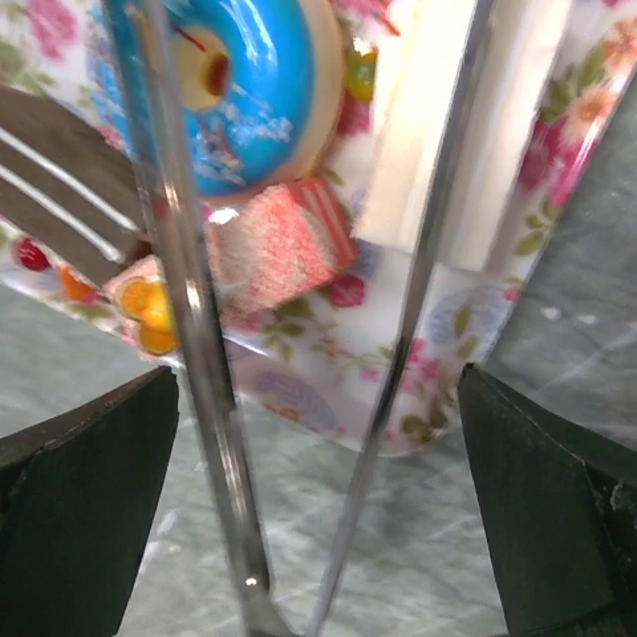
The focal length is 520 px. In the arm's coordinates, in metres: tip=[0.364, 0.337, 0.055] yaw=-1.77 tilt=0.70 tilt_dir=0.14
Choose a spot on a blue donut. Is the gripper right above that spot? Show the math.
Blue donut: at (240, 80)
Going straight down, the gripper lands at: (342, 354)
Gap right in the picture ≈ -0.016 m
Gap up in the picture ≈ 0.078 m
Picture right, in the arm's axes = (cos(yaw), sin(yaw)) = (cos(-1.77), sin(-1.77)) = (-0.198, -0.980)
Picture up, in the arm's axes = (-sin(yaw), cos(yaw)) = (0.980, -0.198)
Move = gap right × picture right + gap up × picture up = -0.016 × (-0.198, -0.980) + 0.078 × (0.980, -0.198) = (0.080, 0.000) m
Target = tip + move = (0.364, 0.337) + (0.080, 0.000) = (0.444, 0.337) m
Distance to move = √(0.080² + 0.000²) = 0.080 m
Lined up (within 0.02 m)? 0.080 ≥ 0.02, so no
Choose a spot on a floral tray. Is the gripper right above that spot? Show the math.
Floral tray: at (301, 398)
Going straight down, the gripper lands at: (342, 354)
Gap right in the picture ≈ -0.013 m
Gap up in the picture ≈ -0.014 m
Picture right, in the arm's axes = (cos(yaw), sin(yaw)) = (cos(-1.77), sin(-1.77)) = (-0.198, -0.980)
Picture up, in the arm's axes = (-sin(yaw), cos(yaw)) = (0.980, -0.198)
Move = gap right × picture right + gap up × picture up = -0.013 × (-0.198, -0.980) + (-0.014) × (0.980, -0.198) = (-0.011, 0.016) m
Target = tip + move = (0.364, 0.337) + (-0.011, 0.016) = (0.353, 0.353) m
Distance to move = √((-0.011)² + 0.016²) = 0.019 m
Lined up (within 0.02 m)? 0.019 < 0.02, so yes
